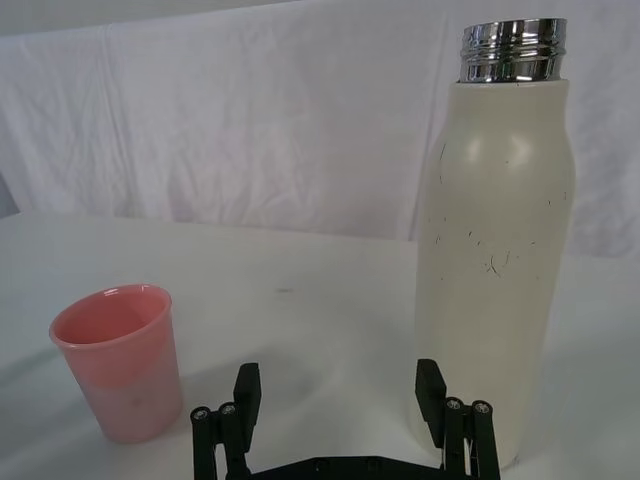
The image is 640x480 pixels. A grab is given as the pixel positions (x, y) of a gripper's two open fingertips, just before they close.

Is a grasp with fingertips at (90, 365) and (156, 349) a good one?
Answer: No

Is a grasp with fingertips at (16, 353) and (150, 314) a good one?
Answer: No

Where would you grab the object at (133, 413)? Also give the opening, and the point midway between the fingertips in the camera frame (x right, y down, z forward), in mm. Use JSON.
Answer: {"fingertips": [[44, 380], [194, 325]], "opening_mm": 89, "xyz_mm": [-126, 67, 250]}

